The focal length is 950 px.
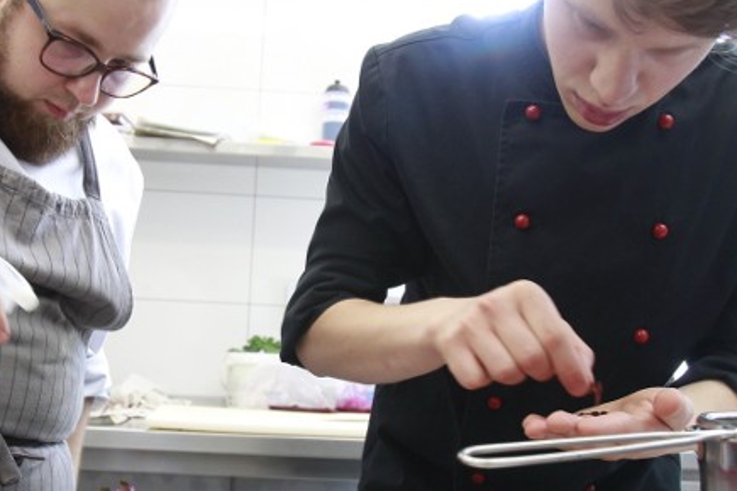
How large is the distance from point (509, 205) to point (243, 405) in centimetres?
167

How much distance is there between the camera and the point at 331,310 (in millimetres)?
1174

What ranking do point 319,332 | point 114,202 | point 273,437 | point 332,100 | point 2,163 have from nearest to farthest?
point 319,332
point 2,163
point 114,202
point 273,437
point 332,100

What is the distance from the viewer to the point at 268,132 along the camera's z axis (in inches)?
121

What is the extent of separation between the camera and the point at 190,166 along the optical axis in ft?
10.3

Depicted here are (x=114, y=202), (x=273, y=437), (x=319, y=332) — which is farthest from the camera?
(x=273, y=437)

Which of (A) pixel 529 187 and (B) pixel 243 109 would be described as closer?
(A) pixel 529 187

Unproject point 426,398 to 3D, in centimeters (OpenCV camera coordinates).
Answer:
(8, 21, 130)

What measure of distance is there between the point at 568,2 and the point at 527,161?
264mm

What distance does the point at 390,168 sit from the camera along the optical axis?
4.25 feet

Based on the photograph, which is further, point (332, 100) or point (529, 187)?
point (332, 100)

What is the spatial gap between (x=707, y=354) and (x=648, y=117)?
0.34m

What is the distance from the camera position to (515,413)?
4.13 ft

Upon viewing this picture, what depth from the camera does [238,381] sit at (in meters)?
2.77

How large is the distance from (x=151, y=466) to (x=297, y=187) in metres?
1.22

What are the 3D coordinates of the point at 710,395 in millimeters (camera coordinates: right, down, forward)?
(422, 186, 1207)

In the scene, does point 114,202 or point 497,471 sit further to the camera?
point 114,202

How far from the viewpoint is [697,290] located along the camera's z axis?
4.21 ft

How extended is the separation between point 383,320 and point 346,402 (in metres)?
1.67

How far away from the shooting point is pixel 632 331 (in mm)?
1266

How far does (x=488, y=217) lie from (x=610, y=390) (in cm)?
28

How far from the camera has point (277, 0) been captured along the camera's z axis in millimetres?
3202

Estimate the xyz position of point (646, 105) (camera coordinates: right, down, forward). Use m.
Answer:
(0.32, -0.16, 1.12)
